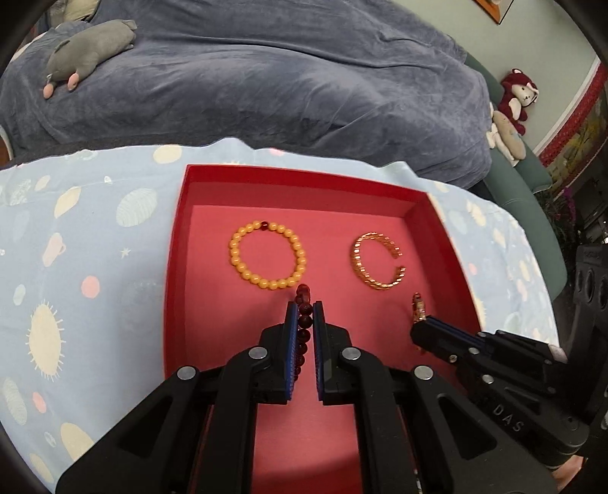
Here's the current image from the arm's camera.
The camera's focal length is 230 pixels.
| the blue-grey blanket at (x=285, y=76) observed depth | 54.0 cm |
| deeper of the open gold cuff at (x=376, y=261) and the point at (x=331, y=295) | The open gold cuff at (x=376, y=261) |
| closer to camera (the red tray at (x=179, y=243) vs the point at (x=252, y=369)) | The point at (x=252, y=369) |
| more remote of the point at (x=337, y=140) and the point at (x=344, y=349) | The point at (x=337, y=140) |
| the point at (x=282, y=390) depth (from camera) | 6.5 cm |
